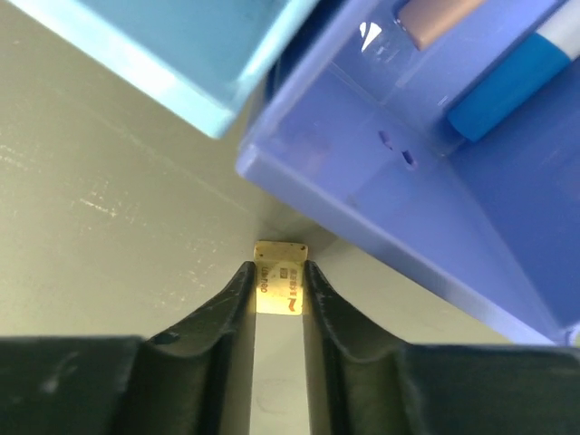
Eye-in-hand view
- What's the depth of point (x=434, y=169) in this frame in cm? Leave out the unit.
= 9.9
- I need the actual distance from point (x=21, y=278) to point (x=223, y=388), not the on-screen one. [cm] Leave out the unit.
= 16.4
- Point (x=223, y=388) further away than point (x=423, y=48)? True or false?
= false
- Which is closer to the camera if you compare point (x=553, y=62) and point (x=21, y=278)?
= point (x=553, y=62)
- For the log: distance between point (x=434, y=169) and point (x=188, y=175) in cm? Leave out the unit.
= 8.6
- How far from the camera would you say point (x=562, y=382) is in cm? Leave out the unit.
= 3.2
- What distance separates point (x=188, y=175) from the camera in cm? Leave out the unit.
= 13.4
